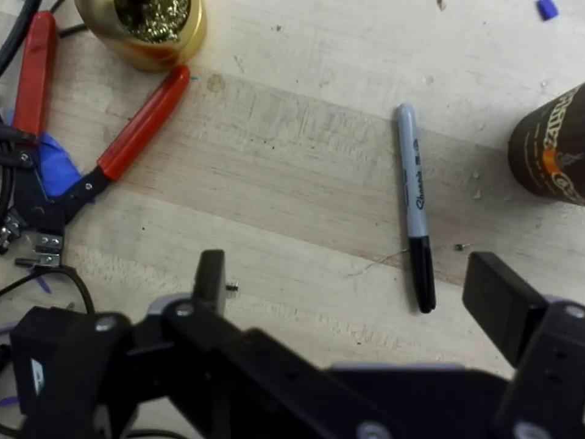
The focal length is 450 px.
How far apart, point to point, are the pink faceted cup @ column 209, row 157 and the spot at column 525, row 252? Can't see any pink faceted cup
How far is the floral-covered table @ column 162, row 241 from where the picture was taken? Floral-covered table not found
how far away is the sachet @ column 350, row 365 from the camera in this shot Sachet not visible
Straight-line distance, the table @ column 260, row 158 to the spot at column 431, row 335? 16.5 cm
